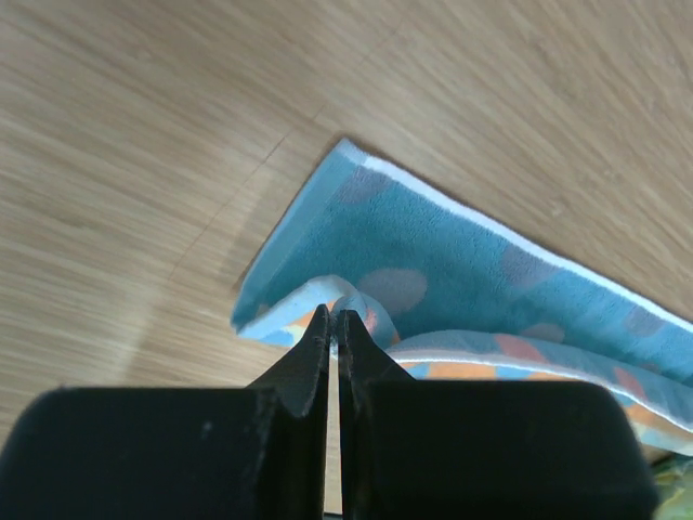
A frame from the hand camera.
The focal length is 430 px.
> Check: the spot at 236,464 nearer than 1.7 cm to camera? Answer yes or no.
No.
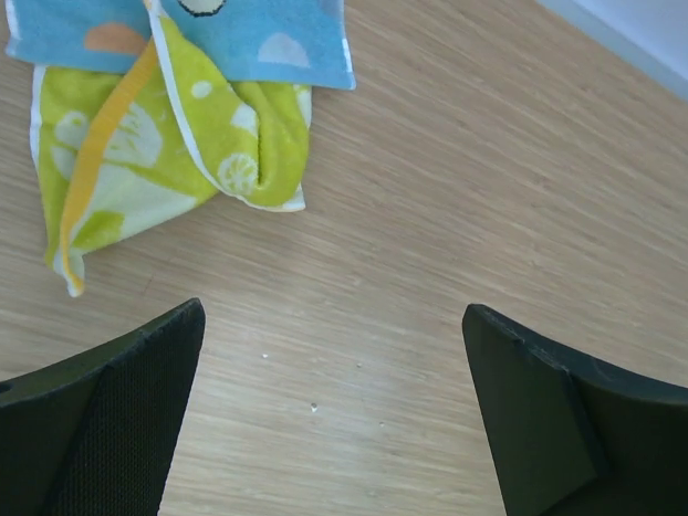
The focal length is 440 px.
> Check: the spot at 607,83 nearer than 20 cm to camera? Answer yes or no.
No.
